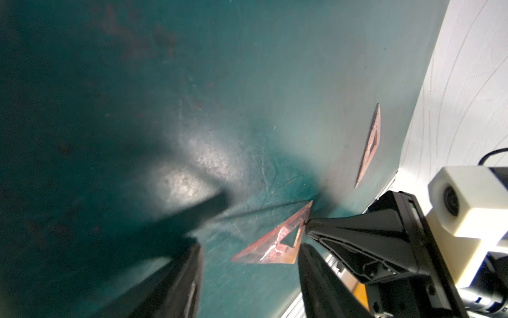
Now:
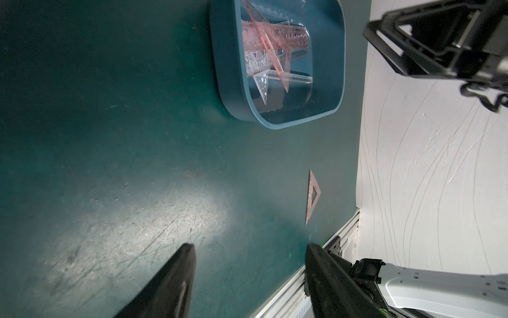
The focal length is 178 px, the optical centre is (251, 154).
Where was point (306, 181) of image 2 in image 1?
[369, 124]
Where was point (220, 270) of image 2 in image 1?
[234, 281]
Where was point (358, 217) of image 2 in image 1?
[394, 178]
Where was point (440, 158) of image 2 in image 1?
out of view
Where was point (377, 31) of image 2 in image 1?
moved
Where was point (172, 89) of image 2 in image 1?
out of view
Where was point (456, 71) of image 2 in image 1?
moved
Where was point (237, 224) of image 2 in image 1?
[268, 193]
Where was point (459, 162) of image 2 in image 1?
out of view
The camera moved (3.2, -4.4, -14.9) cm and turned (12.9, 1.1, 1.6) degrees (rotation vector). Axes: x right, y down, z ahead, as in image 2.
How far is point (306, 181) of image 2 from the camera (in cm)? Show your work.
Match in image 1: (369, 124)
Lens distortion: small
Without the rotation = (369, 124) rotated by (-12.9, -1.1, -1.6) degrees = (362, 161)
Parallax in x = 362 - 306 = 56 px
Pixels from centre = 362 - 251 = 111 px
Depth = (focal length * move right - pixels from centre * move ahead) / parallax = (178 * 3.2 - 111 * (-14.9)) / 56 = (569.6 - (-1653.9)) / 56 = 2223.5 / 56 = 39.7 cm
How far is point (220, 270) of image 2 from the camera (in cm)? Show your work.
Match in image 1: (234, 281)
Lens distortion: small, but non-square pixels can throw off triangulation
Depth ≈ 25.2 cm
